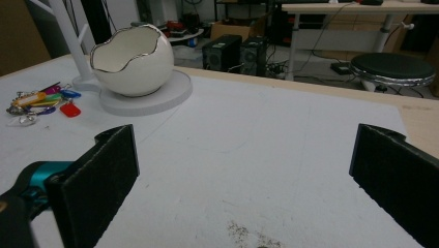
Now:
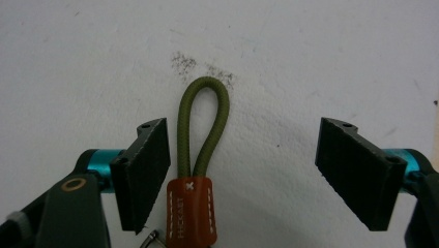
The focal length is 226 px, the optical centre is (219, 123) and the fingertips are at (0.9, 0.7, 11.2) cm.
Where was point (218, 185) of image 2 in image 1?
out of view
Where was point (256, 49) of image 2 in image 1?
[293, 217]
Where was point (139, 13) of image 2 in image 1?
[196, 186]
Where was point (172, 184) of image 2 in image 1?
out of view
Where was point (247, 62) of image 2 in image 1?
[289, 230]
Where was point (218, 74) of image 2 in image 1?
[268, 242]
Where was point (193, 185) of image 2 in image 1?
out of view
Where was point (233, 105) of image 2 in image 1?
out of view
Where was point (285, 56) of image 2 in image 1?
[318, 223]
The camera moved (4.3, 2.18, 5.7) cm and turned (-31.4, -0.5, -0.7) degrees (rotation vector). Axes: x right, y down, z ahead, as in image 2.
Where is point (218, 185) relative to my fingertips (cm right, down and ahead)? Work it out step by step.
Same point in image 1: out of view, so can't triangulate
Depth ~ 12.6 cm
Right of the camera = (x - centre x) * depth / focal length = (218 - 219) * 12.6 / 226 = -0.1 cm
Down from the camera = (y - centre y) * depth / focal length = (185 - 123) * 12.6 / 226 = 3.5 cm
Offset = (right, down, depth) - fingertips = (-0.1, 3.5, 12.6) - (0.9, 0.7, 11.2) = (-1.0, 2.8, 1.4) cm
Between the fingers? no
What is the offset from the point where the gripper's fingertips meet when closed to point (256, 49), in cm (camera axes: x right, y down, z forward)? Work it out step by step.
Same point in image 1: (293, 217)
Lens distortion: small
With the camera's turn undone = (293, 217) rotated by (31.4, 0.5, 0.7) degrees = (290, 89)
Parallax in y = 89 - 49 = 40 px
Pixels from centre = 89 - 123 = -34 px
Depth = (focal length * move down - pixels from centre * move ahead) / parallax = (226 * 2.18 - (-34) * 5.7) / 40 = (492.68 - (-193.8)) / 40 = 686.48 / 40 = 17.2 cm
Right of the camera = (x - centre x) * depth / focal length = (256 - 219) * 17.2 / 226 = 2.8 cm
Down from the camera = (y - centre y) * depth / focal length = (49 - 123) * 17.2 / 226 = -5.6 cm
Offset = (right, down, depth) - fingertips = (2.8, -5.6, 17.2) - (0.9, 0.7, 11.2) = (1.9, -6.3, 6.0) cm
Between the fingers? no
